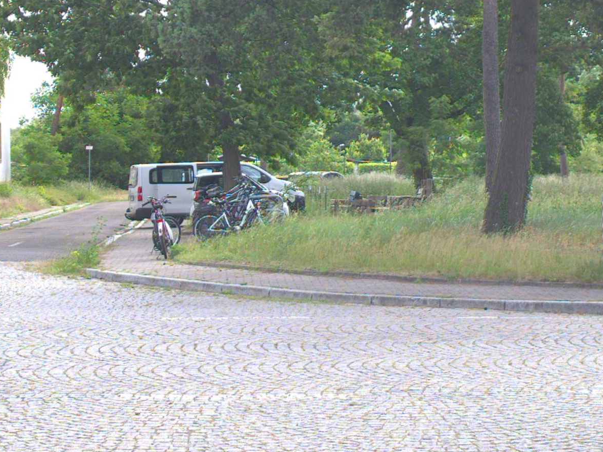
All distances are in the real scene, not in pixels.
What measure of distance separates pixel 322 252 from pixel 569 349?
11.2 m

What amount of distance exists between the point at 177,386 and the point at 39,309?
287 inches

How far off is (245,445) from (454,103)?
170 ft

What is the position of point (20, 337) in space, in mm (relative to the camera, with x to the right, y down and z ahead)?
(-2504, 989, 15568)

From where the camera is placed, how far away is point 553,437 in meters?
9.91

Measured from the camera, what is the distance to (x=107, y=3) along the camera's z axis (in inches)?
1682

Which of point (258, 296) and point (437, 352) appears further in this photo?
point (258, 296)

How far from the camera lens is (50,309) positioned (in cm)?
1918

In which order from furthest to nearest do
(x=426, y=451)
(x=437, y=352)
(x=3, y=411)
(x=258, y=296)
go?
1. (x=258, y=296)
2. (x=437, y=352)
3. (x=3, y=411)
4. (x=426, y=451)

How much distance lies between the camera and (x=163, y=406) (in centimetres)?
1124

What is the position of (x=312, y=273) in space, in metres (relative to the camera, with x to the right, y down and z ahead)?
(0.15, 0.66, 24.29)

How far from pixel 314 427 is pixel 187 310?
8930mm

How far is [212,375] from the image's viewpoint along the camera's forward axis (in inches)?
503

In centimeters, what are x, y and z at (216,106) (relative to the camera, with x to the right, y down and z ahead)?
(-201, -278, 4101)

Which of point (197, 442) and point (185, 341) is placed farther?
point (185, 341)

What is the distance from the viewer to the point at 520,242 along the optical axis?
90.2 feet

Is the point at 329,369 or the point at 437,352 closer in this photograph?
the point at 329,369

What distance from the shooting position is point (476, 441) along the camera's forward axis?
9.81 meters

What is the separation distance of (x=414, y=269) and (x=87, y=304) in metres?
5.09

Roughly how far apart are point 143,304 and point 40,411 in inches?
347

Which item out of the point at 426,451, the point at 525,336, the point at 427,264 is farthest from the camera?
the point at 427,264

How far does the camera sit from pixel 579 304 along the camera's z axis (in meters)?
19.5

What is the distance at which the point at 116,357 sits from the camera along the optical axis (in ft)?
45.2
